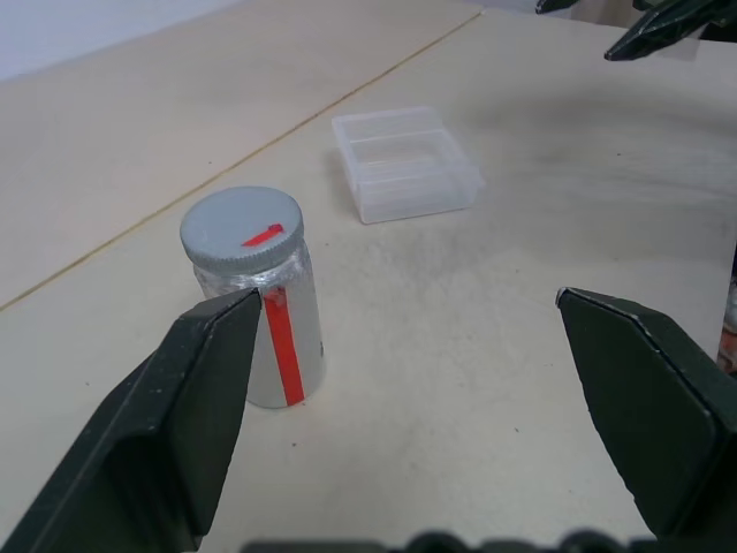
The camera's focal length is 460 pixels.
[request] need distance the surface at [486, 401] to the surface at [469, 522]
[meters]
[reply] Estimated: 0.061 m.
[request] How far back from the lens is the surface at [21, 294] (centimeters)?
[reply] It's 28.3 cm away.
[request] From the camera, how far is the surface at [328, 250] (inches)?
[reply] I'd estimate 12.4 in.
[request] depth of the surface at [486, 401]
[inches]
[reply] That's 9.2 in.
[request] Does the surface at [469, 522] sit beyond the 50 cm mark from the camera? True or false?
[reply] false
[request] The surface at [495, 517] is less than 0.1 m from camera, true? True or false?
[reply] false
